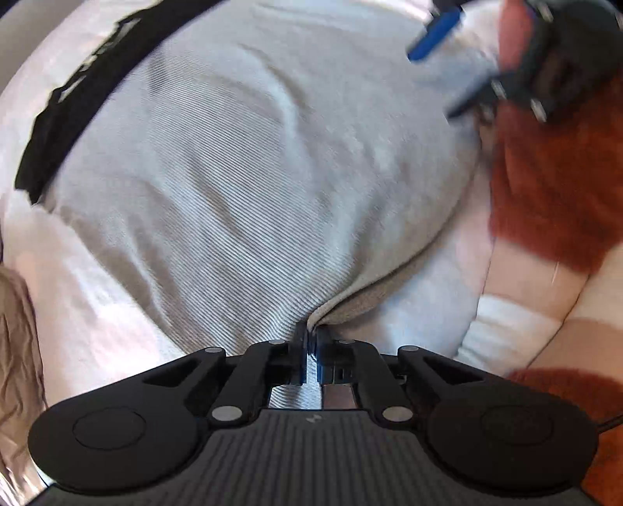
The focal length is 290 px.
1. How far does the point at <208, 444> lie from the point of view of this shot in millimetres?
49 millimeters
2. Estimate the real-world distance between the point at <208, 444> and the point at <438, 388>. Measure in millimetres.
58 millimeters
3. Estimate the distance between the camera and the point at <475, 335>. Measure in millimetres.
148 millimeters
